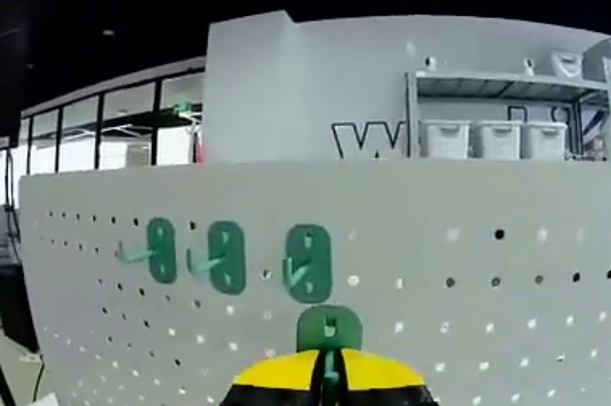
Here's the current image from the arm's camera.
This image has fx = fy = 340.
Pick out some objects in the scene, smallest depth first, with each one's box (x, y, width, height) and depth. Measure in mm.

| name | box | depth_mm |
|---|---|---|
| white storage bin | [521, 121, 46, 40] | 1893 |
| white storage bin | [542, 52, 42, 27] | 1929 |
| white storage bin | [476, 121, 46, 39] | 1935 |
| white storage bin | [422, 121, 49, 39] | 1973 |
| metal shelf | [416, 72, 192, 31] | 2120 |

